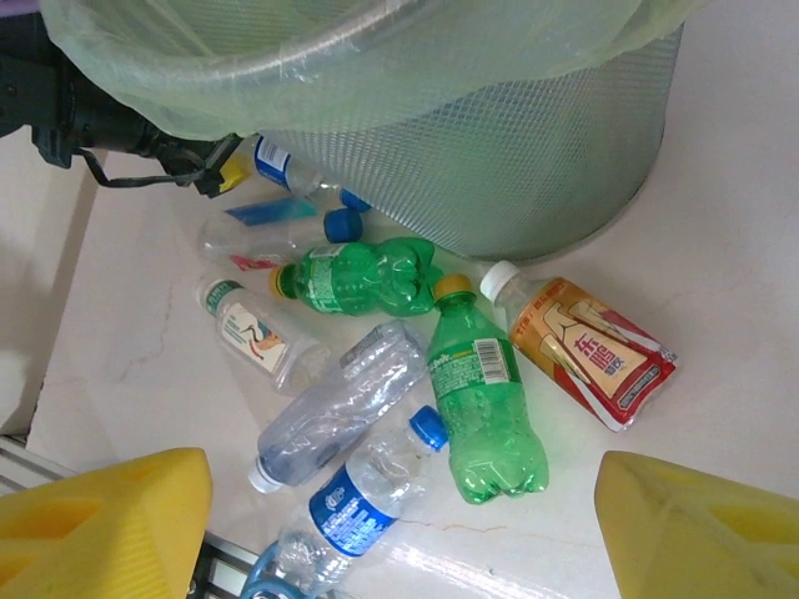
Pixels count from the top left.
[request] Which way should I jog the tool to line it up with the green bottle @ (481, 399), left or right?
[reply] right
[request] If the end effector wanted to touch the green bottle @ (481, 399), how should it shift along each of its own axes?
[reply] right: 5.0 centimeters, down: 12.5 centimeters, forward: 18.2 centimeters
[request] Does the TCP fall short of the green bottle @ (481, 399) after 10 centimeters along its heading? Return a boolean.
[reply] true
